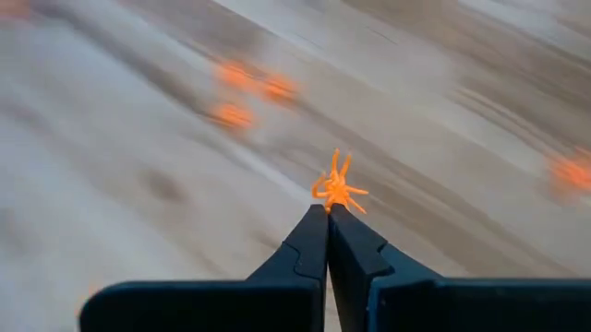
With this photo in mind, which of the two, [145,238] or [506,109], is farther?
[145,238]

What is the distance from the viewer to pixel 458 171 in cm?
19.6

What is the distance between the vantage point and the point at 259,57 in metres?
0.236

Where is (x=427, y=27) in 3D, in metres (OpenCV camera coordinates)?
(0.088, -0.097, 0.207)

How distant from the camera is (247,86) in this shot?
237mm

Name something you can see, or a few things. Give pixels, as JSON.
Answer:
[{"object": "tiny orange spider-shaped trinket", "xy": [337, 187]}]

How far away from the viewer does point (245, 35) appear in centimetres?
24.1

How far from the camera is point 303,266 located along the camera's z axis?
0.205ft

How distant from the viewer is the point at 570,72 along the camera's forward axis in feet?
0.606

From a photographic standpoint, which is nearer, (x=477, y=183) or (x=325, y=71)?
(x=477, y=183)

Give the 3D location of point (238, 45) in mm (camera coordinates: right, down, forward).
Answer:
(-50, -98, 242)

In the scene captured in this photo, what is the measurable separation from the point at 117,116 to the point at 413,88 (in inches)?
9.81

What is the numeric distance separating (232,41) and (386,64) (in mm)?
124

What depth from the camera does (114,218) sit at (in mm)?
259

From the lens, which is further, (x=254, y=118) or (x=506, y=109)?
(x=254, y=118)

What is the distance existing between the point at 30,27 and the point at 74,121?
117 millimetres

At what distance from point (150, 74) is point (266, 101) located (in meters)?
0.113

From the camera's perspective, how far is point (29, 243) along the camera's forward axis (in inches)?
11.03
